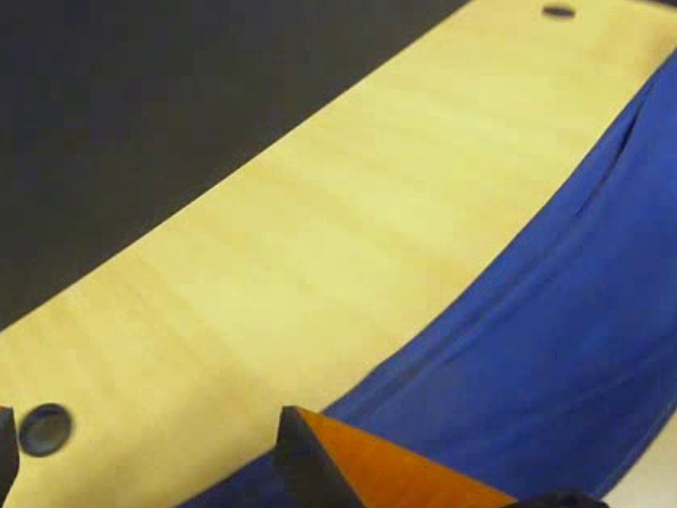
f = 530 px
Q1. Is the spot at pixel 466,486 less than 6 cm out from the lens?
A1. no

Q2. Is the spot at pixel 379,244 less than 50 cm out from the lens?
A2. yes

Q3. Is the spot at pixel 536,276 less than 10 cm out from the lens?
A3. no

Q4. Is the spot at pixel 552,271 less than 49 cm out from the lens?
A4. yes

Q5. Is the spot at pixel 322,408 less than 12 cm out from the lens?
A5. no

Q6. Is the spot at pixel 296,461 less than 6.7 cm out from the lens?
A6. no

